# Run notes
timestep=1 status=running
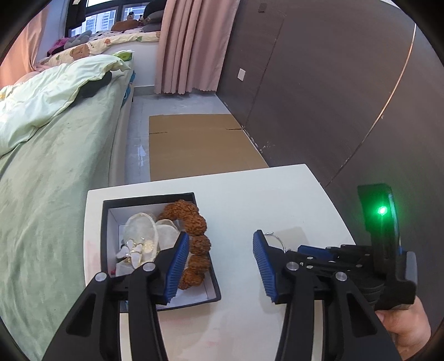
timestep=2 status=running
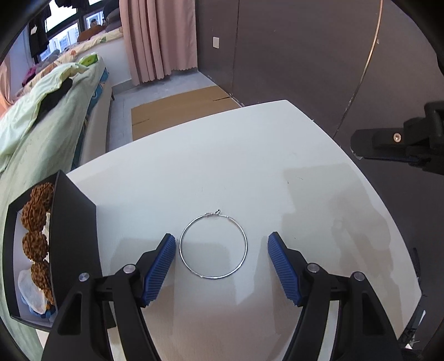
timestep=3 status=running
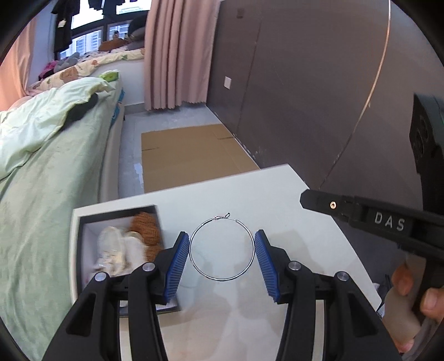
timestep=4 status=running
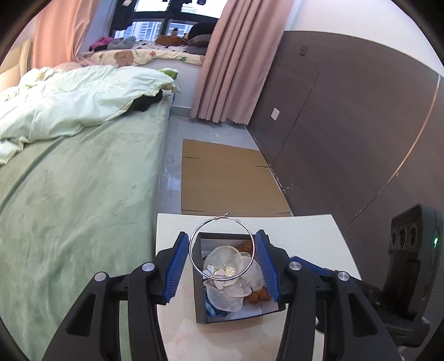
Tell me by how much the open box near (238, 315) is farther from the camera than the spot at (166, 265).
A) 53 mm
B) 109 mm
B) 109 mm
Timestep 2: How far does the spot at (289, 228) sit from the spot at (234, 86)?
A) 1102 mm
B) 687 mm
A) 1102 mm
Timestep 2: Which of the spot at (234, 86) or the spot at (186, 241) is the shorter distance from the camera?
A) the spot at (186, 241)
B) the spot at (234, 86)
A) the spot at (186, 241)
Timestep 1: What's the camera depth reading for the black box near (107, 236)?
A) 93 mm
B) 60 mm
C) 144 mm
C) 144 mm
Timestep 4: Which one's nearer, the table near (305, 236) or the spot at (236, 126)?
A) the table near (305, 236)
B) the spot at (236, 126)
A) the table near (305, 236)
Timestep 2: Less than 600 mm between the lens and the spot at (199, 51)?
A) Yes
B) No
B) No
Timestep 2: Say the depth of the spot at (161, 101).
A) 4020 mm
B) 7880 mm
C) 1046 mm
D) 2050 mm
C) 1046 mm
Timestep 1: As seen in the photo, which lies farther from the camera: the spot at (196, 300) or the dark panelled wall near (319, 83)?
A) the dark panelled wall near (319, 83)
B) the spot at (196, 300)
A) the dark panelled wall near (319, 83)
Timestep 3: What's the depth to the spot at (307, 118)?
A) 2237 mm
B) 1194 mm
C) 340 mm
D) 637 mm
D) 637 mm
